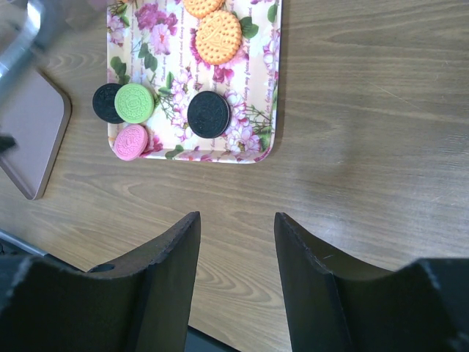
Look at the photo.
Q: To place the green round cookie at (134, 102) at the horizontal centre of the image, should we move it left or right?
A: right
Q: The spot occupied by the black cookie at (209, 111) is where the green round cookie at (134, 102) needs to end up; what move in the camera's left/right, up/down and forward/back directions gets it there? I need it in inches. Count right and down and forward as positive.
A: (+3.5, +0.8, -1.6)
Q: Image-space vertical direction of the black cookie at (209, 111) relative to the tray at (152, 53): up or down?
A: down
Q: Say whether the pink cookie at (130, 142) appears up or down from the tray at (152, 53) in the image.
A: down
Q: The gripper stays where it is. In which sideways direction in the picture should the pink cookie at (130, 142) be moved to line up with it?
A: right
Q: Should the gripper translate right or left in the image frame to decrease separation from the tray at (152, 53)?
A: left
